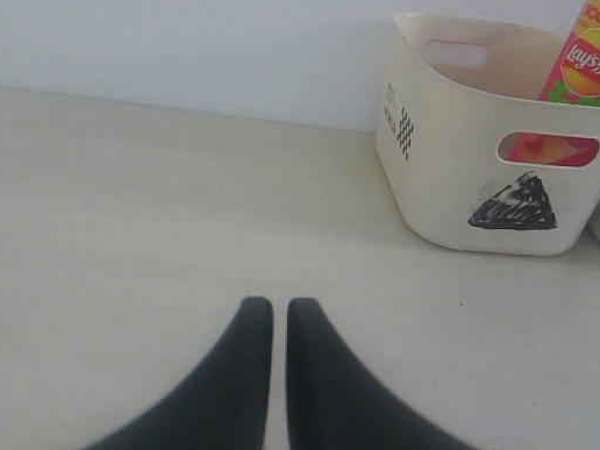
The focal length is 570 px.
The camera sees the counter at pixel (94, 243) at a depth of thirty-three centimetres.
Of point (236, 419) and point (544, 121), the more distant from the viewpoint is point (544, 121).
Seen from the camera, point (81, 134) lies at a depth of forty-five centimetres.
Point (456, 128) lies at roughly thirty-one centimetres from the camera.
The distance between the lens and point (431, 270) is thirty-five centimetres.
